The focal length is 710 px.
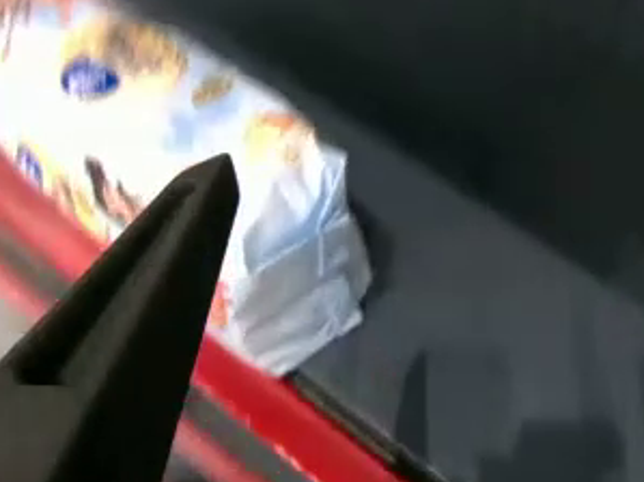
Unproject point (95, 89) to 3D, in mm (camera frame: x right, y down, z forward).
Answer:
(-88, -61, 297)

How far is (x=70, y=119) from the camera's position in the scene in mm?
294

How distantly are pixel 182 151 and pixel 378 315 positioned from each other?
13.1cm

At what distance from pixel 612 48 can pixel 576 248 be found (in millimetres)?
160

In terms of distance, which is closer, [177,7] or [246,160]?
[246,160]

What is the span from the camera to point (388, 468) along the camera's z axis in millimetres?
317

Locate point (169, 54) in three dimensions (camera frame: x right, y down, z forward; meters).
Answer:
(-0.062, -0.078, 0.307)

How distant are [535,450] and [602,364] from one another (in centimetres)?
5.4

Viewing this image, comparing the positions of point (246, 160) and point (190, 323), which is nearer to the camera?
point (190, 323)

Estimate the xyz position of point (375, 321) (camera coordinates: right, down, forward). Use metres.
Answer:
(0.027, 0.040, 0.349)

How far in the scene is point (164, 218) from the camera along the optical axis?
4.31 inches

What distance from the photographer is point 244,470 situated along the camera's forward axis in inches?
13.21

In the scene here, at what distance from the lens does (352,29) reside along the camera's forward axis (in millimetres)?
467

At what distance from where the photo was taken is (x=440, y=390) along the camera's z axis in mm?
326

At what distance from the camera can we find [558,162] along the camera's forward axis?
1.282ft

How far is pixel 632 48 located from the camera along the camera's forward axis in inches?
16.58

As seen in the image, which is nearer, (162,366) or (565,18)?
(162,366)

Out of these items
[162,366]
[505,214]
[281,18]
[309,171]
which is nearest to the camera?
[162,366]

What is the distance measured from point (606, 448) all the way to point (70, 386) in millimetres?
278

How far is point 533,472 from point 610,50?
0.28 meters

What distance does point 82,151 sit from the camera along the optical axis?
0.29 meters

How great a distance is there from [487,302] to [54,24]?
23.2cm

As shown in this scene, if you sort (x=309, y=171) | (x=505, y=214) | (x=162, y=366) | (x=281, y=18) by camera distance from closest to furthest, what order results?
(x=162, y=366), (x=309, y=171), (x=505, y=214), (x=281, y=18)
